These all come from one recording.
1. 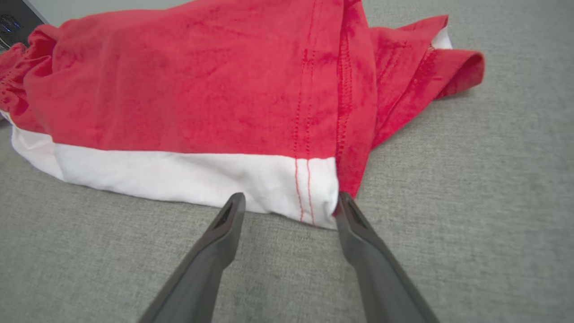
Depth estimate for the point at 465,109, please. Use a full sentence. Measured from the camera, the point at 465,109 is 0.122 m away.
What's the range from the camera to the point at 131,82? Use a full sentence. The picture puts the point at 131,82 at a depth of 0.121 m.
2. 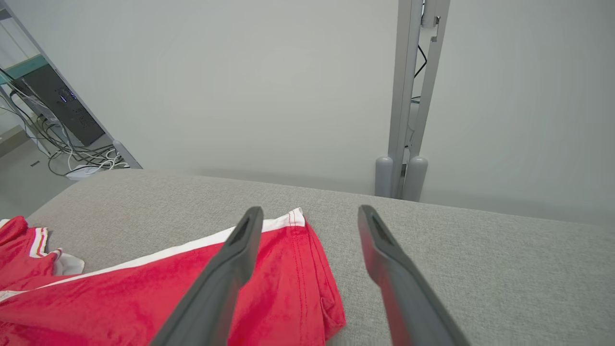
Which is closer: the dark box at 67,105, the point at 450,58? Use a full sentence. In this photo, of the dark box at 67,105 and the point at 450,58, the one closer to the camera is the point at 450,58.
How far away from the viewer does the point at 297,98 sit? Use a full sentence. From the lens, the point at 297,98 is about 0.506 m away.
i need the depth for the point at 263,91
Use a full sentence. The camera sees the point at 263,91 at a depth of 0.521 m.
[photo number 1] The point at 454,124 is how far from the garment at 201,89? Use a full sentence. The estimated distance from the point at 454,124 to the garment at 201,89 is 0.137 m.
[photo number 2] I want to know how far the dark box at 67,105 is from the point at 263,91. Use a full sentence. In the real scene, the dark box at 67,105 and the point at 263,91 are separated by 1.293 m, point to point.
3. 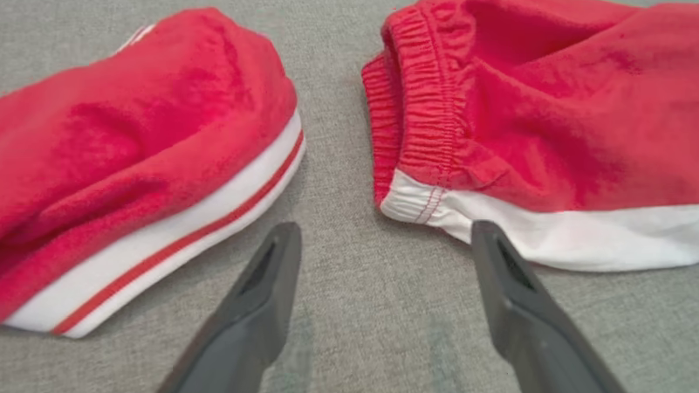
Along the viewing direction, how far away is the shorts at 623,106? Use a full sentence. The shorts at 623,106 are at a depth of 0.159 m.
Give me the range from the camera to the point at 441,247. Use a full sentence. The distance from the camera to the point at 441,247 is 0.162 m.
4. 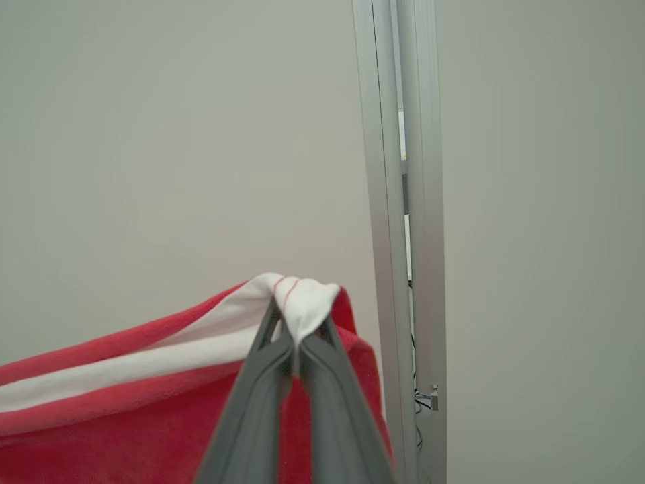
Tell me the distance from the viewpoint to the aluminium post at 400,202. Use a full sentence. From the viewpoint of this photo, the aluminium post at 400,202 is 0.375 m away.
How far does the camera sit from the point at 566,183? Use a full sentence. The point at 566,183 has a depth from the camera of 0.331 m.
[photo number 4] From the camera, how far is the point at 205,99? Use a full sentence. The distance between the lens and the point at 205,99 is 0.418 m.
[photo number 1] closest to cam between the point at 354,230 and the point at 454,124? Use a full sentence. Looking at the point at 354,230 and the point at 454,124, what sits nearer the lens is the point at 354,230.
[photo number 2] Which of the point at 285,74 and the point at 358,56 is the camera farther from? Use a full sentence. Given the point at 285,74 and the point at 358,56, the farther one from the lens is the point at 285,74.
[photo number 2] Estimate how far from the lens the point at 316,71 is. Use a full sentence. The distance between the lens and the point at 316,71 is 0.454 m.
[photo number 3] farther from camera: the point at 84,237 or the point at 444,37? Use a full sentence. Depth comparison of the point at 84,237 and the point at 444,37: the farther is the point at 444,37.
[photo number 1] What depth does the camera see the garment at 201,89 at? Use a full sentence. The picture puts the garment at 201,89 at a depth of 0.111 m.
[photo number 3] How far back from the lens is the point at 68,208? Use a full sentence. The camera is separated from the point at 68,208 by 0.120 m.
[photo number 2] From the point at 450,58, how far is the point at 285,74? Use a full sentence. The Euclidean distance from the point at 450,58 to the point at 285,74 measures 0.296 m.
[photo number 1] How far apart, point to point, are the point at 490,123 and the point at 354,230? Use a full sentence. From the point at 490,123 to the point at 354,230 it is 0.105 m.
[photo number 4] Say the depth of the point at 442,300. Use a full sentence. From where the picture was taken, the point at 442,300 is about 0.376 m away.
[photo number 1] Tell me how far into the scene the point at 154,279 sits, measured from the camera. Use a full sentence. The point at 154,279 has a depth from the camera of 0.105 m.
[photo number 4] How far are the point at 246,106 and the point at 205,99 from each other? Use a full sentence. Going straight from the point at 246,106 to the point at 205,99 covers 0.056 m.
